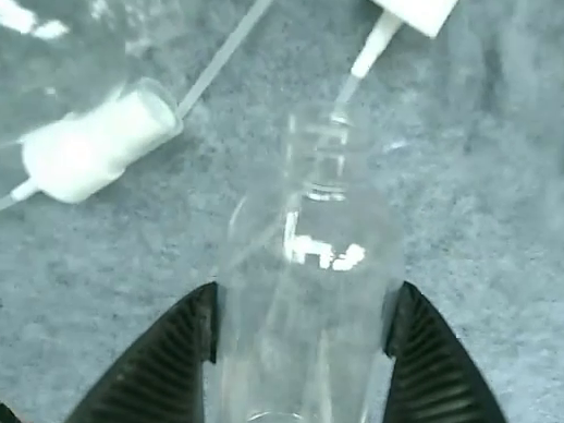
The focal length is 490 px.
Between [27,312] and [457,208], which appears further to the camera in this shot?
[27,312]

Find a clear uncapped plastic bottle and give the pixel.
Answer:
(317,240)

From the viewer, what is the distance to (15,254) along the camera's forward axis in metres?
0.181

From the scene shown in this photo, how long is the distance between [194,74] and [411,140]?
0.068 metres

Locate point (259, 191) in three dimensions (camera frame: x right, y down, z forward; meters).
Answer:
(-0.007, -0.007, 0.160)

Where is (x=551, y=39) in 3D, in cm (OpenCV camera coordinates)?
(7.4, -4.7, 13.2)

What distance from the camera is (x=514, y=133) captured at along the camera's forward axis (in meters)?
0.147

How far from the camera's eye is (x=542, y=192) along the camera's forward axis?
6.17 inches

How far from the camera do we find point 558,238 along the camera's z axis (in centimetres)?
16.6

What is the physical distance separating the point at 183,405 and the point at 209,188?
0.086 metres

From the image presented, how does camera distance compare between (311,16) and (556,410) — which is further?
(556,410)

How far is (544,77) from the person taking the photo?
0.450 feet

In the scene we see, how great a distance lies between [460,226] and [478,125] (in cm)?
3.6

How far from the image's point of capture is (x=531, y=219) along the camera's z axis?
0.162 meters

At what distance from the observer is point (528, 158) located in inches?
5.93

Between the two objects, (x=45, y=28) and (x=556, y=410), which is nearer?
(x=45, y=28)

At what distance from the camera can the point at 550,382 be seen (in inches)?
7.92

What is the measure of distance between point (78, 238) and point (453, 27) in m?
0.139
